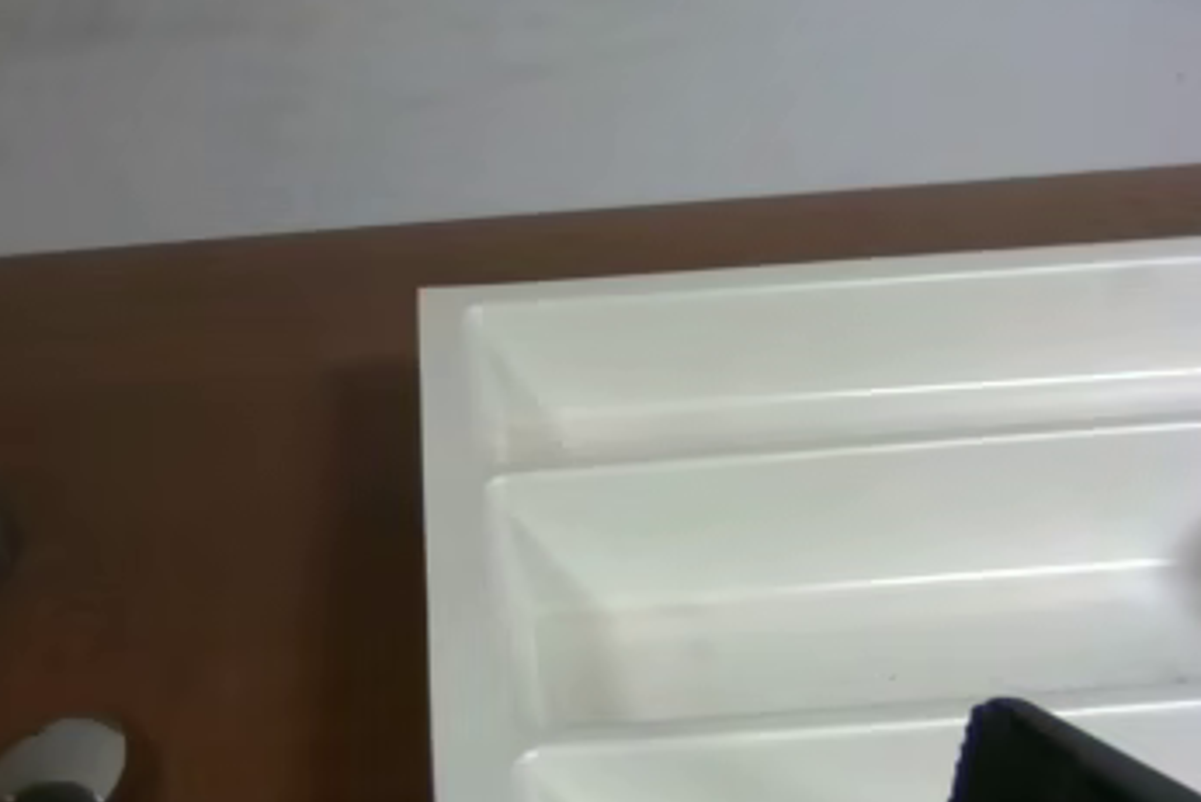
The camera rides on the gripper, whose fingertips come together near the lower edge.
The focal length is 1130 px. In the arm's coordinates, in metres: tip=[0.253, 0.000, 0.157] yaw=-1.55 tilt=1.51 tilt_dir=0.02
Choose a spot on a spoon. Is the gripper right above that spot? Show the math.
Spoon: pixel (36, 800)
Going straight down, the gripper lands: below the image
Offset right in the image ≈ -0.117 m
Offset up in the image ≈ 0.137 m
Image right, in the arm's axes = (cos(yaw), sin(yaw)) = (cos(-1.55), sin(-1.55)) = (0.021, -1.000)
Image up, in the arm's axes = (-sin(yaw), cos(yaw)) = (1.000, 0.021)
Move = offset right * image right + offset up * image up = -0.117 * (0.021, -1.000) + 0.137 * (1.000, 0.021) = (0.135, 0.120) m
New position = tip + move = (0.253, 0.000) + (0.135, 0.120) = (0.388, 0.120) m
Length of the move = sqrt(0.135^2 + 0.120^2) = 0.181 m
Lined up (within 0.02 m)? 0.181 >= 0.02, so no
